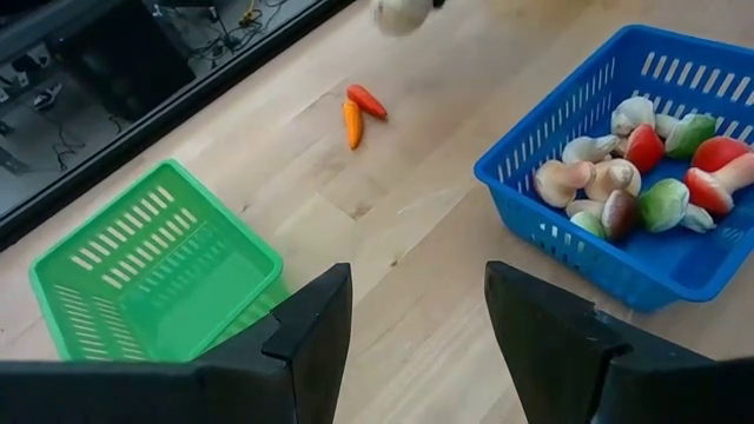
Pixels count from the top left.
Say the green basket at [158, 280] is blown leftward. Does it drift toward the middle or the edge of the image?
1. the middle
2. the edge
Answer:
2
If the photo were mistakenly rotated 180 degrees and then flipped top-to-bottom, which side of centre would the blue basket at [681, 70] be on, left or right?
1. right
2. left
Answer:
2
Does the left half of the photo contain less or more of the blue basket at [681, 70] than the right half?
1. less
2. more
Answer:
1
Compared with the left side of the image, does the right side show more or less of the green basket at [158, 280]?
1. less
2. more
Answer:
1
